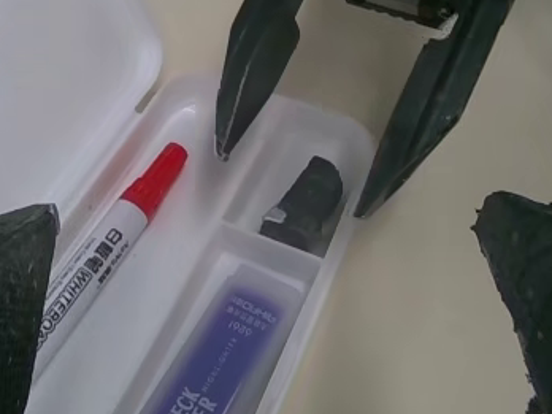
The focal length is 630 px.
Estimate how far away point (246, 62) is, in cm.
19.3
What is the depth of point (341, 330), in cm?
19.9
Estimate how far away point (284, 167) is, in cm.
23.6
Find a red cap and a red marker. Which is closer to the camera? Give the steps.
Red cap: at (151, 187), depth: about 21.8 cm
Red marker: at (73, 287), depth: about 19.4 cm
Depths: 19.4 < 21.8
Closer to the camera: red marker
